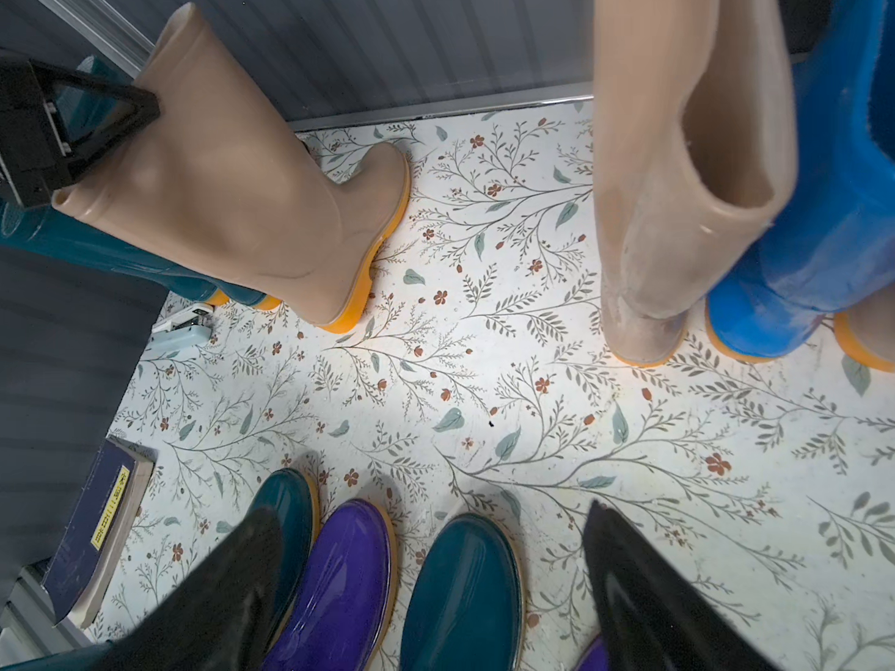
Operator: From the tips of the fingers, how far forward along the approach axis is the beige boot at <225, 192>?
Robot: approximately 265 millimetres
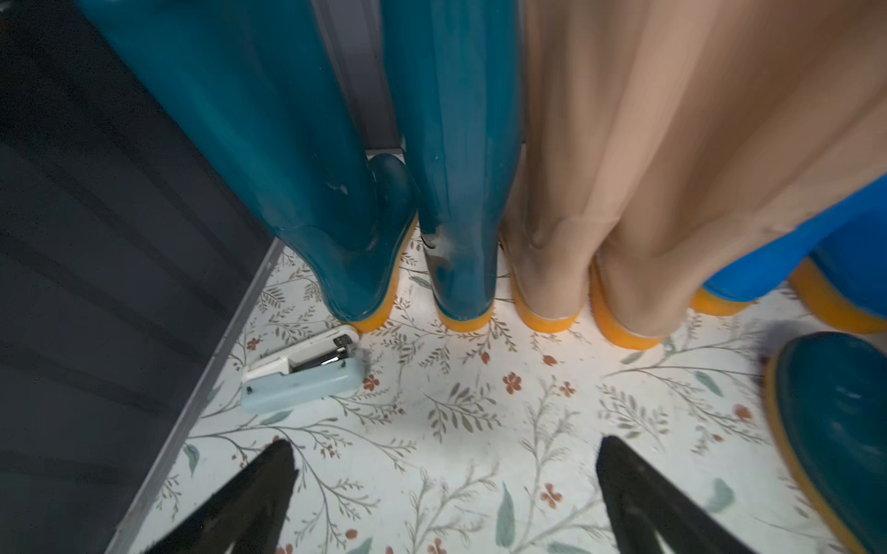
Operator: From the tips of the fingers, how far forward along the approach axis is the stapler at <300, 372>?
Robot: approximately 140 millimetres
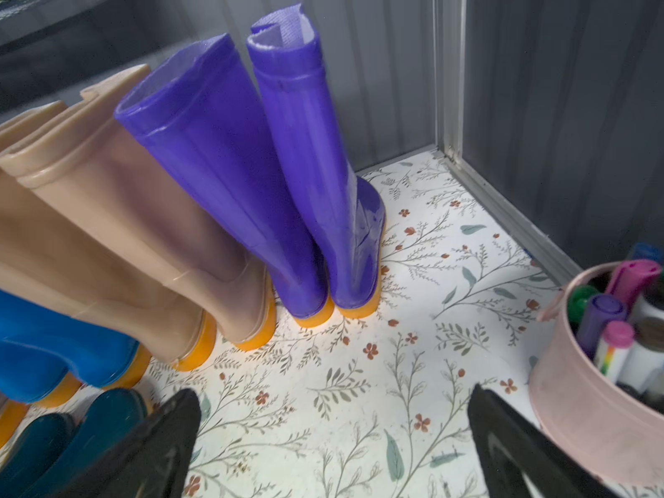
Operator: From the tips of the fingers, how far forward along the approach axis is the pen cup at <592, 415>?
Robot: approximately 48 millimetres
